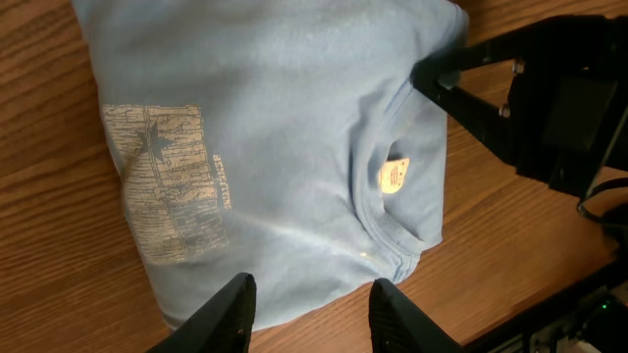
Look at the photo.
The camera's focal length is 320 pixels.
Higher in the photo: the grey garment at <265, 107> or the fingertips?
the grey garment at <265, 107>

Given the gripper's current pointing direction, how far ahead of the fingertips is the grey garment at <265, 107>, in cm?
9.5

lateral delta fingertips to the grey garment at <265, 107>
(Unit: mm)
left: 26

